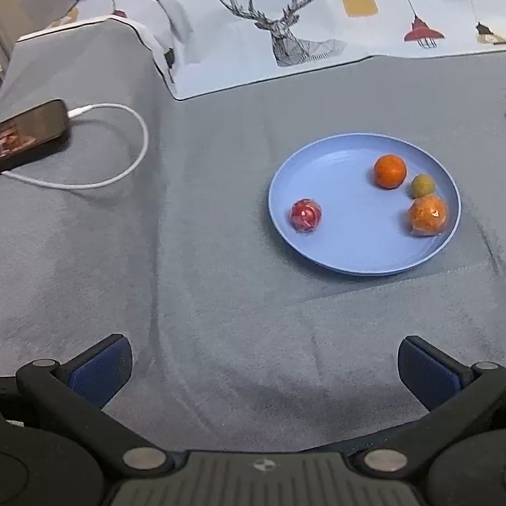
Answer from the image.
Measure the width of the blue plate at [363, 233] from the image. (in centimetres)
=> approx. 20cm
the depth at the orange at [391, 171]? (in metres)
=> approx. 0.43m
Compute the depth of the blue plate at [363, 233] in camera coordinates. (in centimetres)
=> approx. 41cm
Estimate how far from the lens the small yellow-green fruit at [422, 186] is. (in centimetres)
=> approx. 41cm
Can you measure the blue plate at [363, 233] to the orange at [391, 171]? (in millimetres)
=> approx. 79mm
